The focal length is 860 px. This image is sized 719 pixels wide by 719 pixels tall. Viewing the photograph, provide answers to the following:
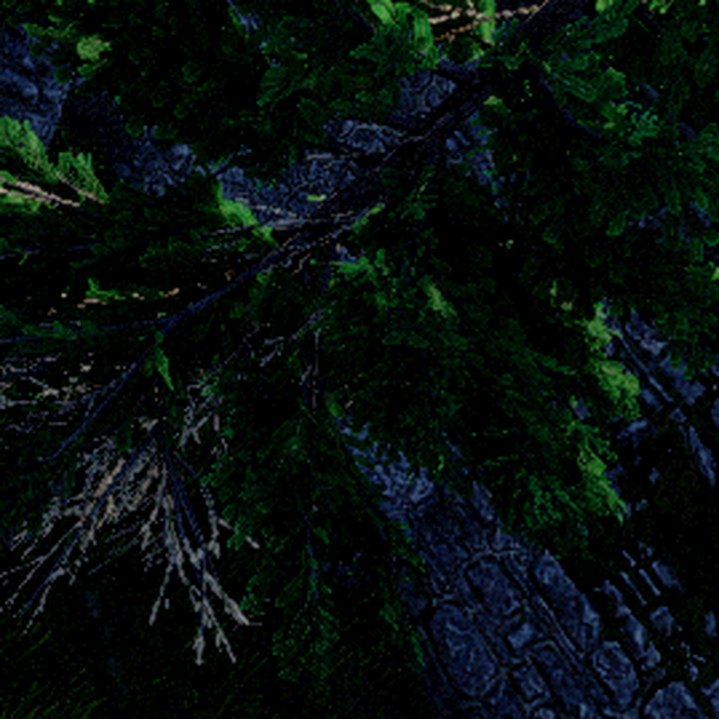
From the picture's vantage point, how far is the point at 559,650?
11.2m

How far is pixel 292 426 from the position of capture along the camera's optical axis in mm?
4398

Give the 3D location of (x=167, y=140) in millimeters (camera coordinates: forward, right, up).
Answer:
(4475, -942, 1095)

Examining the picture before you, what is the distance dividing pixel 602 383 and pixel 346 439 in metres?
1.82

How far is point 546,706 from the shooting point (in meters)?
11.2

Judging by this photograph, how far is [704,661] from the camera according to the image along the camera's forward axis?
10.2 metres

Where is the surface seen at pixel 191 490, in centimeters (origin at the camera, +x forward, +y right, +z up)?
(1096, -205, -167)

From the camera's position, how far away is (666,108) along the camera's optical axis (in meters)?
4.62

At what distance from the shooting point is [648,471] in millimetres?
10935

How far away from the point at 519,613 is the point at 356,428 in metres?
6.89

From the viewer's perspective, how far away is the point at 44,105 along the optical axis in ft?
41.5

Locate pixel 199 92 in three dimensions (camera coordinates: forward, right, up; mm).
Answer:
(3824, -669, 1146)

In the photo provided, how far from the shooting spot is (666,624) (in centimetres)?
1054

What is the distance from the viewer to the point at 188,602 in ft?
31.4
